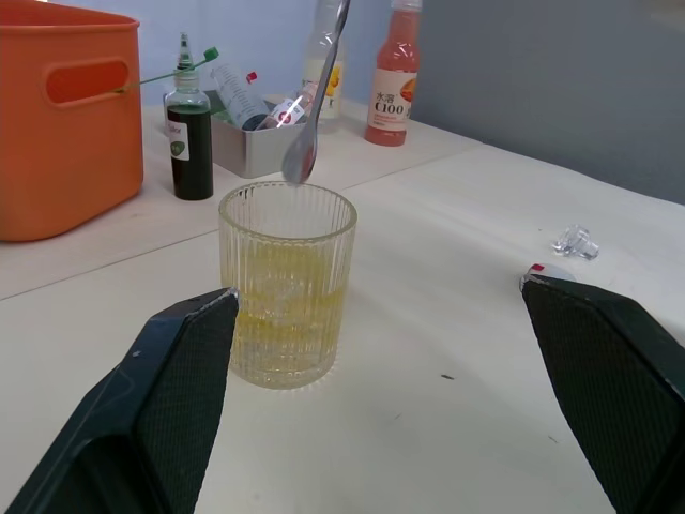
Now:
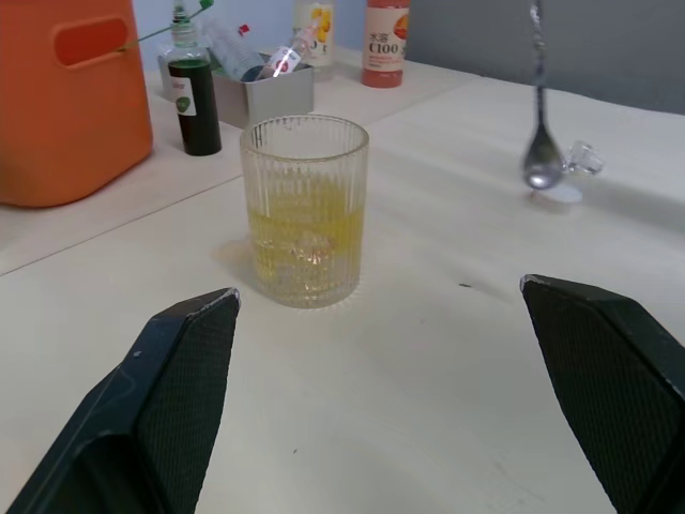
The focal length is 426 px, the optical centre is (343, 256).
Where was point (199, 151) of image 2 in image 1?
[189, 196]
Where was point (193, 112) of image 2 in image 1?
[186, 157]
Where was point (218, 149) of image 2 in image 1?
[209, 195]
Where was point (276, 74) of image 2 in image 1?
[279, 125]
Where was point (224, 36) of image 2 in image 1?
[231, 82]
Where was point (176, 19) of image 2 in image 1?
[180, 66]
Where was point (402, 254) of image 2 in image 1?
[384, 333]
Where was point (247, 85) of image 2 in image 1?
[247, 133]
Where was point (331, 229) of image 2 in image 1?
[306, 310]
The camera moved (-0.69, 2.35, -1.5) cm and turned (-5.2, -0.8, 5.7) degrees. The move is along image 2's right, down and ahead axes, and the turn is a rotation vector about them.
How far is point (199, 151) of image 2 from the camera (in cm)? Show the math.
Match in image 1: (189, 196)
Lens distortion: small
With the camera's turn undone = (189, 196) rotated by (5.2, 0.8, -5.7) degrees = (186, 172)
Shift in y = 172 - 151 = 21 px
Pixels from centre = 172 - 256 = -84 px
Depth = (focal length * move down - pixels from centre * move ahead) / shift = (426 * 2.35 - (-84) * (-1.5)) / 21 = (1001.1 - 126) / 21 = 875.1 / 21 = 41.7 cm
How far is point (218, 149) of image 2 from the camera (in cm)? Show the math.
Match in image 1: (209, 195)
Lens distortion: small
With the camera's turn undone = (209, 195) rotated by (5.2, 0.8, -5.7) degrees = (206, 169)
Shift in y = 169 - 149 = 20 px
Pixels from centre = 169 - 256 = -87 px
Depth = (focal length * move down - pixels from centre * move ahead) / shift = (426 * 2.35 - (-87) * (-1.5)) / 20 = (1001.1 - 130.5) / 20 = 870.6 / 20 = 43.5 cm
